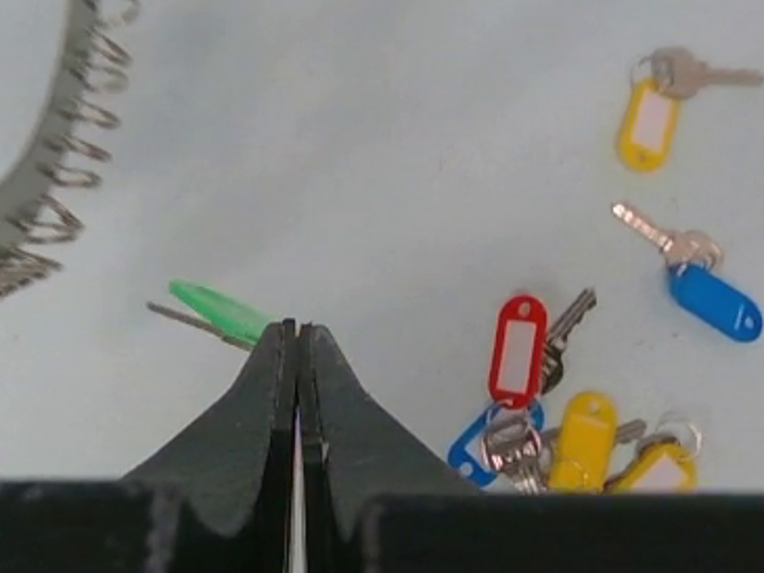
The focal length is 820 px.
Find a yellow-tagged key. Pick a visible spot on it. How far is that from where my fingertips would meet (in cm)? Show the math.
Where the fingertips would meet: at (297, 342), depth ≈ 14.9 cm
Yellow-tagged key: at (585, 442), depth ≈ 34.4 cm
Ahead = object depth − fingertip depth = 34.4 − 14.9 = 19.5 cm
Right of the fingertips ≈ 11.9 cm
Down from the fingertips ≈ 6.4 cm
Total distance = √(ahead² + right² + down²) = √(19.5² + 11.9² + 6.4²) = 23.7 cm
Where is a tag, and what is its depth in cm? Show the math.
Location: (716, 302)
Edges: (668, 271), (760, 332)
Apparent size = √((760 − 668)² + (332 − 271)²) = 110 px
Real size ≈ 4.8 cm
Depth = focal length × real size ÷ apparent size = 820 × 4.8 ÷ 110 = 35.8 cm
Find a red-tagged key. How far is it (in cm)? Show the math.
Location: (520, 329)
Edges: (512, 407), (525, 294)
Apparent size = √((525 − 512)² + (407 − 294)²) = 114 px
Real size ≈ 4.8 cm
Depth = focal length × real size ÷ apparent size = 820 × 4.8 ÷ 114 = 34.5 cm
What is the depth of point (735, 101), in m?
0.38
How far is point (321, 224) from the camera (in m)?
0.36
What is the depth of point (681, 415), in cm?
35.3
